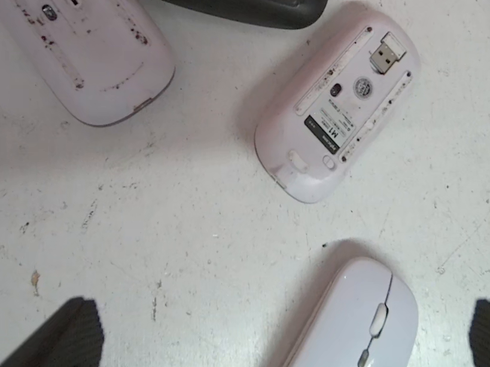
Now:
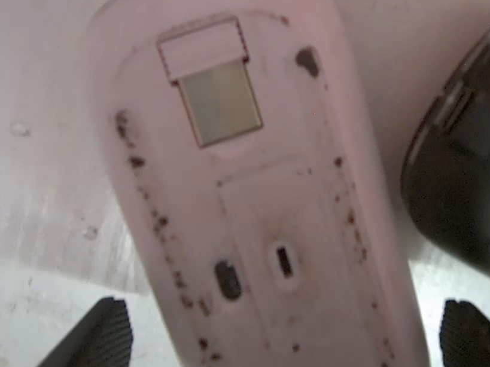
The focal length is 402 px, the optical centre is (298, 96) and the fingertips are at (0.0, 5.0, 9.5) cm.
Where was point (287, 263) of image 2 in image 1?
out of view
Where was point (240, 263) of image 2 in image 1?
[52, 1]
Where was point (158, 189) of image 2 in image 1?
out of view
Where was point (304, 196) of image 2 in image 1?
out of view
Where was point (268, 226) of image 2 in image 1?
out of view
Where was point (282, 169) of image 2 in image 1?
out of view
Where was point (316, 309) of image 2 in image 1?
[92, 13]
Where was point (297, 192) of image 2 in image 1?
out of view
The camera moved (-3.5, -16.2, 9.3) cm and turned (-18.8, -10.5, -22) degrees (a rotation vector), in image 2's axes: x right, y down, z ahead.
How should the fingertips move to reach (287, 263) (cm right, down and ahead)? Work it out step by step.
In image 1: out of view, so can't triangulate
Estimated depth ≈ 7.9 cm
Right of the camera ≈ -0.2 cm
Down from the camera ≈ 3.1 cm
Offset = (right, down, depth) − fingertips = (-0.2, 3.1, 7.9) − (0.0, 5.0, 9.5) = (-0.2, -1.9, -1.6) cm
Is that point where the fingertips would close? no
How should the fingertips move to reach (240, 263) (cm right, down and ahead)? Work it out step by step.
In image 1: (52, 1)
Lens distortion: small
With the camera's turn undone = (52, 1) rotated by (18.8, 10.5, 22) degrees = (192, -222)
Disparity in y = -222 − 263 = -485 px
Pixels from centre = -222 − 96 = -318 px
Depth = (focal length × move down − pixels from centre × move ahead) ÷ disparity = (402 × (-16.2) − (-318) × 9.3) ÷ (-485) = (-6512.4 − (-2957.4)) ÷ (-485) = -3555 ÷ (-485) = 7.3 cm
Right of the camera ≈ -1.0 cm
Down from the camera ≈ 2.9 cm
Offset = (right, down, depth) − fingertips = (-1.0, 2.9, 7.3) − (0.0, 5.0, 9.5) = (-1.0, -2.1, -2.2) cm
Is that point where the fingertips would close? no
